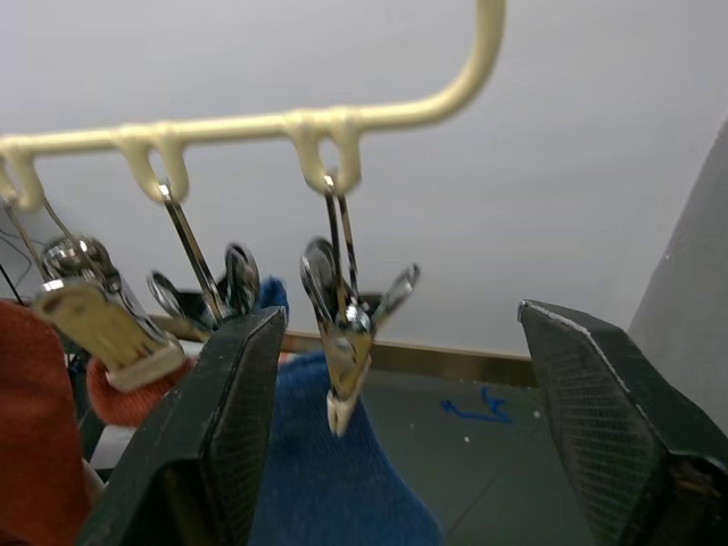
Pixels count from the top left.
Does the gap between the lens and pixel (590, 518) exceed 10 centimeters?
no
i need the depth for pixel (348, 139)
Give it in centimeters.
about 12.5 centimeters
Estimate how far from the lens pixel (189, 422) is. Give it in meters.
about 0.062 meters
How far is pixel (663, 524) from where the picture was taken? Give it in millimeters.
about 60 millimeters
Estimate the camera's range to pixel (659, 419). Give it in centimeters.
about 6.2 centimeters
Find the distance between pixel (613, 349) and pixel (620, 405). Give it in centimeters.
about 1.0 centimeters
